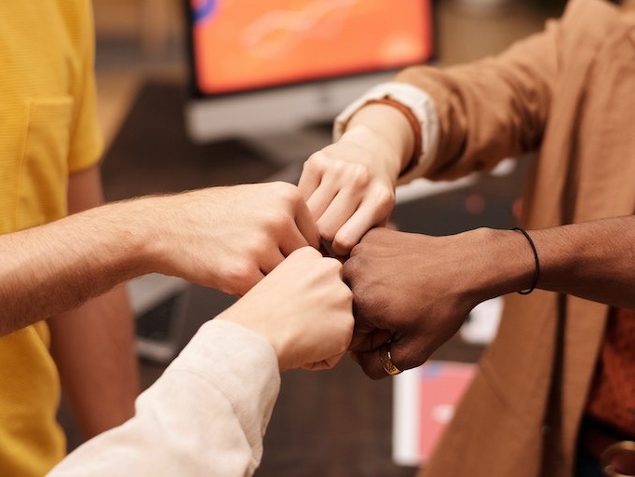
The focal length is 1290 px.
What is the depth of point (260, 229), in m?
1.207
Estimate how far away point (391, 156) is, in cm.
135.8
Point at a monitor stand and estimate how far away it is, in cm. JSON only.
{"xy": [290, 144], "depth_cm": 234.7}
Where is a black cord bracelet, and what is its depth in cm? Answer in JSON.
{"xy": [534, 262], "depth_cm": 122.4}
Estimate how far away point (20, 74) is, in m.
1.309
